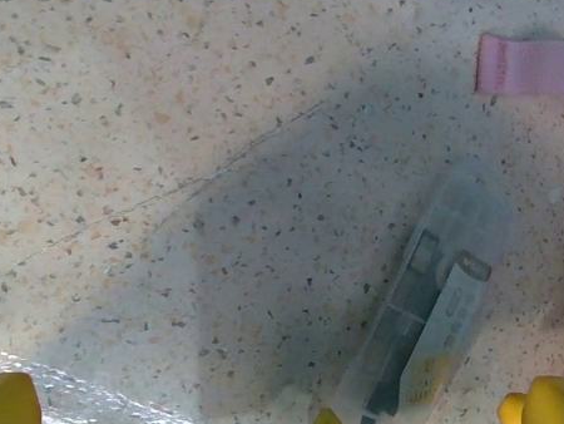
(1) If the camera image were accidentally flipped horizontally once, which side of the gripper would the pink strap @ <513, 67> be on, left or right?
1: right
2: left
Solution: 2
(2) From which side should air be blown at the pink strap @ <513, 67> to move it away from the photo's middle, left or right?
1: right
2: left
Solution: 2
